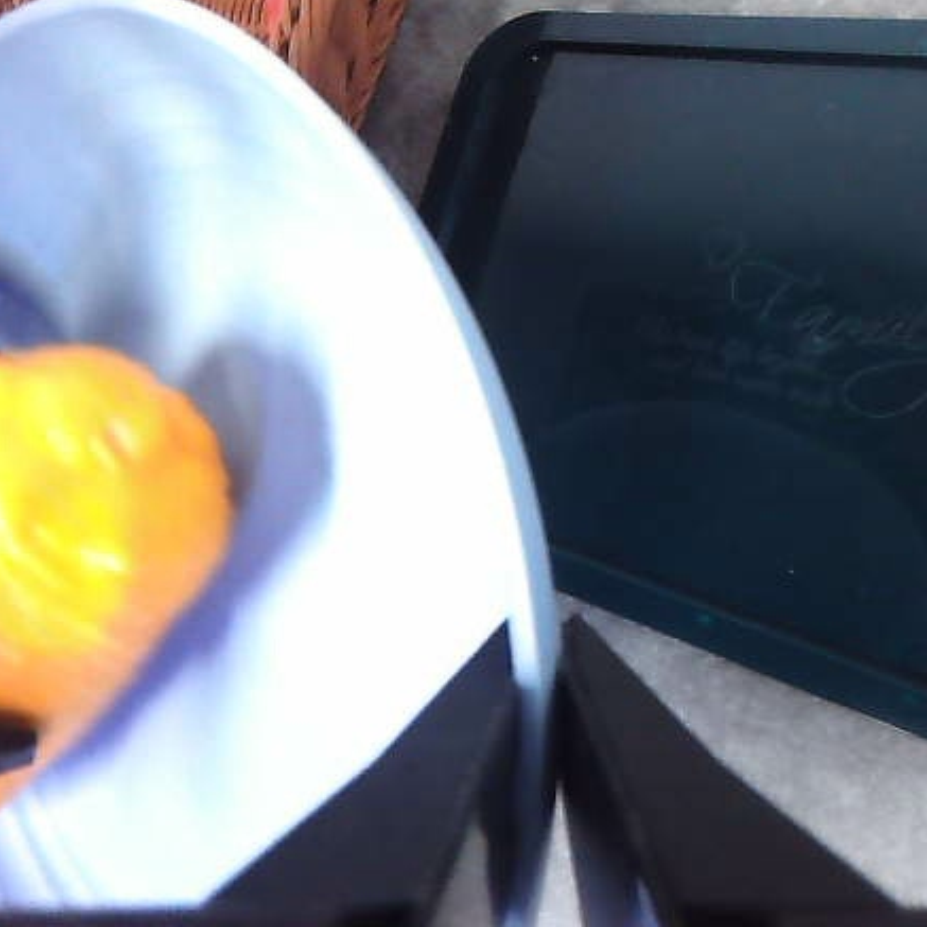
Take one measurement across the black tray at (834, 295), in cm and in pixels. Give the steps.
Real size ≈ 16.9 cm
Opposite edges: (811, 20), (811, 688)
Apparent size = 688 − 20 = 668 px
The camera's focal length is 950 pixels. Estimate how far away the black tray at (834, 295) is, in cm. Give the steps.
Distance from the camera = focal length × real size / apparent size = 950 × 16.9 / 668 = 24.0 cm
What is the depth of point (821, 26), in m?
0.250
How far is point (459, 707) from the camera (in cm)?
9.4
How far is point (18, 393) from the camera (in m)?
0.142
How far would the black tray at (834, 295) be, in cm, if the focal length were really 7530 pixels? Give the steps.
Distance from the camera = focal length × real size / apparent size = 7530 × 16.9 / 668 = 190.5 cm
